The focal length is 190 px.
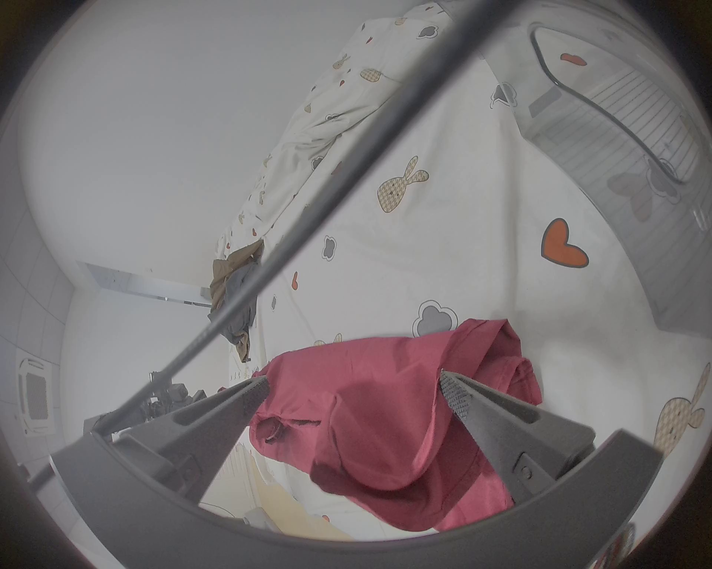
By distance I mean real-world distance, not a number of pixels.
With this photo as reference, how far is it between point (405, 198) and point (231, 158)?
3.591 feet

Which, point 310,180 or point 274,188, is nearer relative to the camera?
point 310,180

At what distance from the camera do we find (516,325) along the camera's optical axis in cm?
12.0

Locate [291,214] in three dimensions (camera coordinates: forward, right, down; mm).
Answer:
(548, -195, -213)

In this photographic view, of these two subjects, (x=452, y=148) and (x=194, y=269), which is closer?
(x=452, y=148)

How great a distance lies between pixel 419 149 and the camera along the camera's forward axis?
217 mm

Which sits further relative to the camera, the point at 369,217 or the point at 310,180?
the point at 310,180

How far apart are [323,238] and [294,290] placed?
0.141 meters

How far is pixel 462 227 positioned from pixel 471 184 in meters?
0.046

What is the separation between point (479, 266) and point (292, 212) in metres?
0.535

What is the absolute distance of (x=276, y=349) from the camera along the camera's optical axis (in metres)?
0.452

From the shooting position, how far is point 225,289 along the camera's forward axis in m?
0.612

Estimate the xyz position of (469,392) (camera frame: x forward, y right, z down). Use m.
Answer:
(0.063, 0.045, 0.042)

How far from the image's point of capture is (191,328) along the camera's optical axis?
2.629 m

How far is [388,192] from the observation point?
25.1 cm

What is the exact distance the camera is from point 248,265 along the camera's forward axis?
0.679m

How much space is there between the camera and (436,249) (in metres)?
0.184

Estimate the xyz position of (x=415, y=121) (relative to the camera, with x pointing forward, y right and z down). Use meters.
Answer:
(0.230, 0.091, -0.248)

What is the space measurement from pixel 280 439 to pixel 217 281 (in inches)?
24.84

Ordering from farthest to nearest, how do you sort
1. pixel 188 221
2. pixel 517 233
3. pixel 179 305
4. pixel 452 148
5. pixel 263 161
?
pixel 179 305, pixel 188 221, pixel 263 161, pixel 452 148, pixel 517 233

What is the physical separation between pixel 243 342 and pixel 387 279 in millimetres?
730

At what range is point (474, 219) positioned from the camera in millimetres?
155

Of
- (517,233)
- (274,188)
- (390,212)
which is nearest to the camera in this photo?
(517,233)
